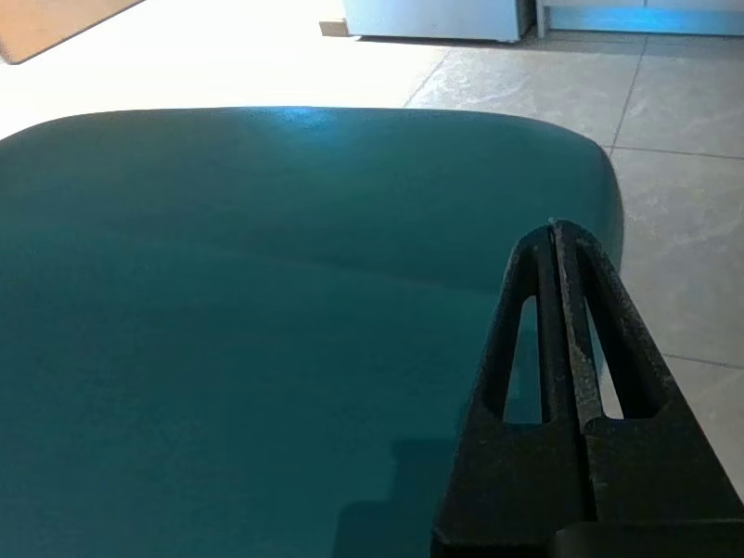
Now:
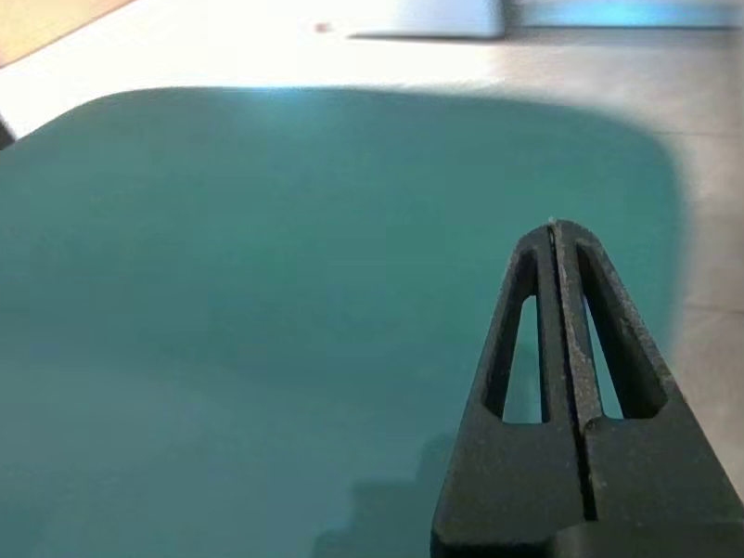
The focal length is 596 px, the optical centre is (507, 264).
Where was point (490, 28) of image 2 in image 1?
[510, 32]
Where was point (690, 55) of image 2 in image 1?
[723, 67]
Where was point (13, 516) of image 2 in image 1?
out of view
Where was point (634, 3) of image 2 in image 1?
[665, 8]
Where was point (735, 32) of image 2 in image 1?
out of view
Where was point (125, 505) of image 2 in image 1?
out of view
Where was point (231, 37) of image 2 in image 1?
[245, 36]
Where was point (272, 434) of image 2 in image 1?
out of view
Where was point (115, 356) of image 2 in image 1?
out of view
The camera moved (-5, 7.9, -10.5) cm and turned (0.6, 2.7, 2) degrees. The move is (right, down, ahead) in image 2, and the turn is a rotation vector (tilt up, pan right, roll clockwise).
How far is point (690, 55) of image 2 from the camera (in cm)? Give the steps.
In image 1: (723, 67)
Lens distortion: small
Without the rotation = (723, 67) rotated by (-0.6, -2.7, -2) degrees = (684, 70)
Disparity in y = 70 - 55 = 15 px
Pixels from centre = 70 - 264 = -194 px
Depth = (focal length · move down - pixels from centre · move ahead) / disparity = (596 · 7.9 - (-194) · (-10.5)) / 15 = (4708.4 - 2037) / 15 = 2671.4 / 15 = 178.1 cm
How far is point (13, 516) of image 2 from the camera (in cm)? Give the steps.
In image 1: out of view, so can't triangulate
Estimated depth ≈ 19.8 cm
